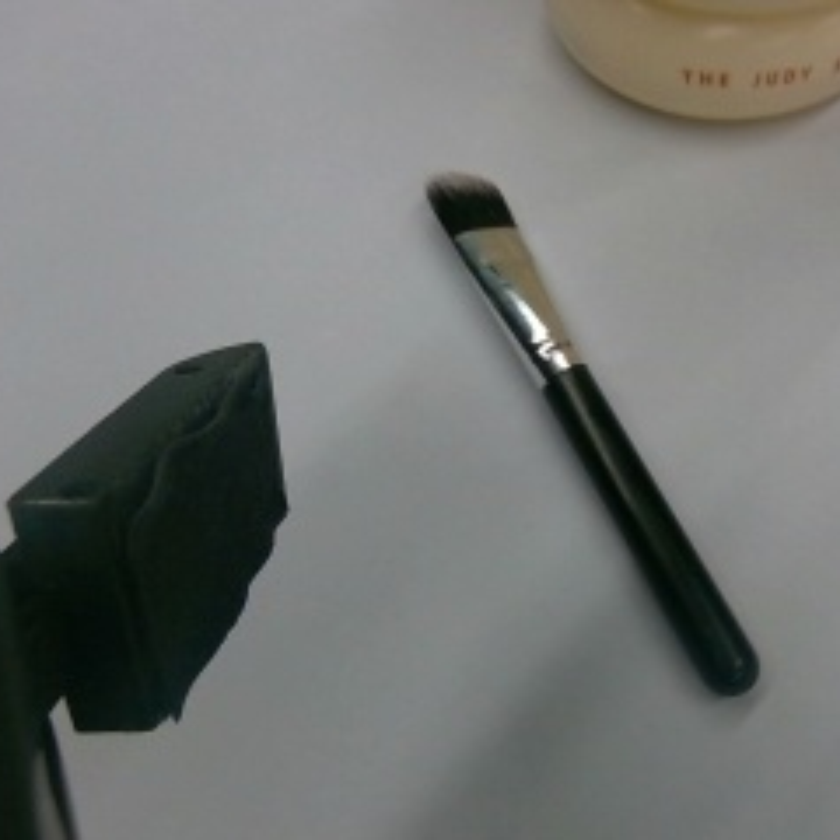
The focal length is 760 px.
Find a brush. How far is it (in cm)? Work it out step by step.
Location: (593, 435)
Edges: (449, 172), (747, 692)
Apparent span = sqrt((747 - 449)**2 + (692 - 172)**2) = 599 px
Actual span ~ 14.4 cm
Distance from the camera = focal length * actual span / apparent span = 760 * 14.4 / 599 = 18.3 cm
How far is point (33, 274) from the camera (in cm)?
20.7
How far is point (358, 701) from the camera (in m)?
0.154
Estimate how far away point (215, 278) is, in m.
0.201
